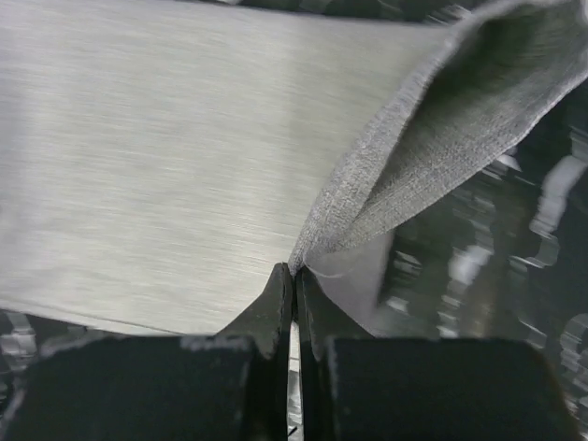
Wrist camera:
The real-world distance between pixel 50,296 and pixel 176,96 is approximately 8 inches.
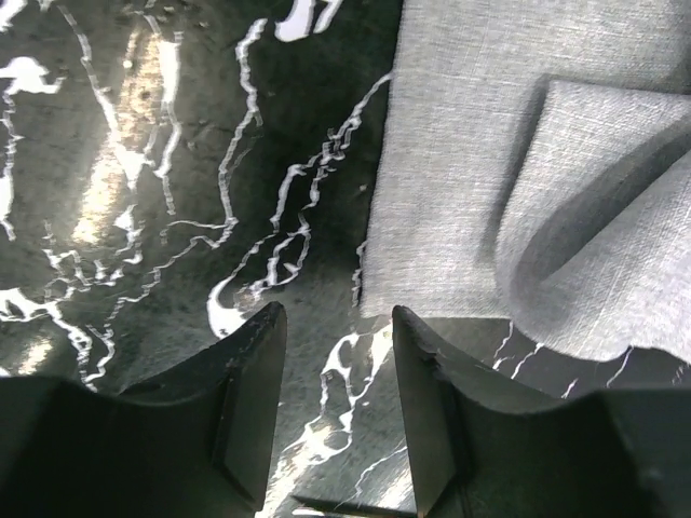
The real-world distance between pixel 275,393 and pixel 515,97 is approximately 5 inches.
